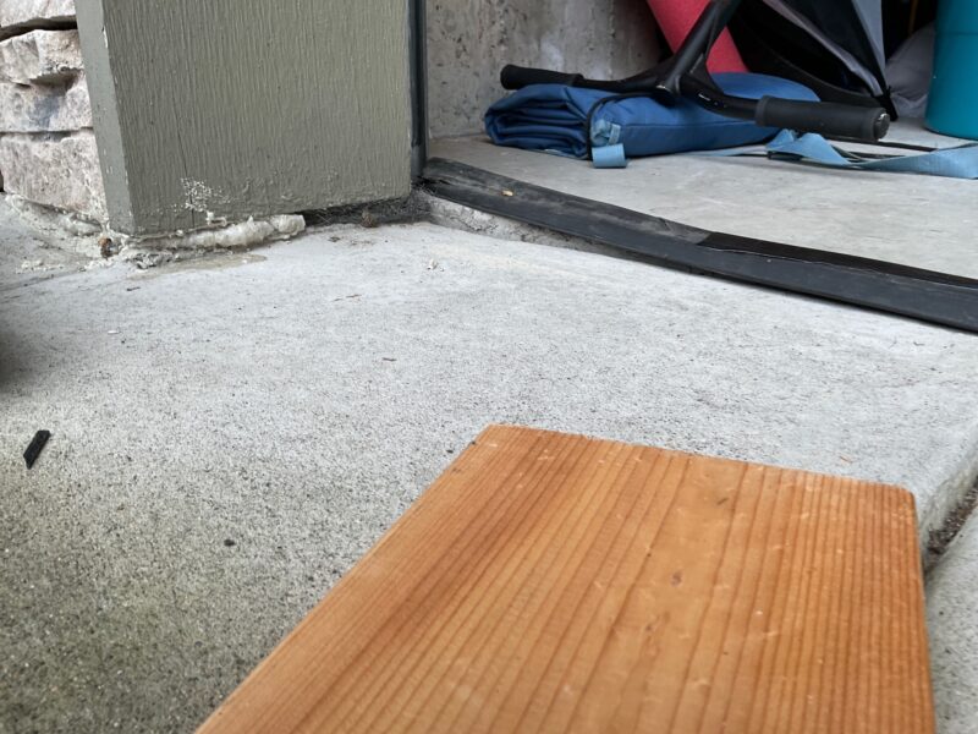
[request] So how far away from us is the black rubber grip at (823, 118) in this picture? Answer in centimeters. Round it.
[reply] 114
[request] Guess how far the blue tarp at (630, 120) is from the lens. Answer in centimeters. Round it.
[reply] 123
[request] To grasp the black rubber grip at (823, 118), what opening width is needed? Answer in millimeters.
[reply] 30
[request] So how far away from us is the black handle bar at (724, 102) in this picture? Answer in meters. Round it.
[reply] 1.22
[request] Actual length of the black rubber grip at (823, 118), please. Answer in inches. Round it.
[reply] 5
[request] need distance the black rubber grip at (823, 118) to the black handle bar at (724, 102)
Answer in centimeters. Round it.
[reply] 12
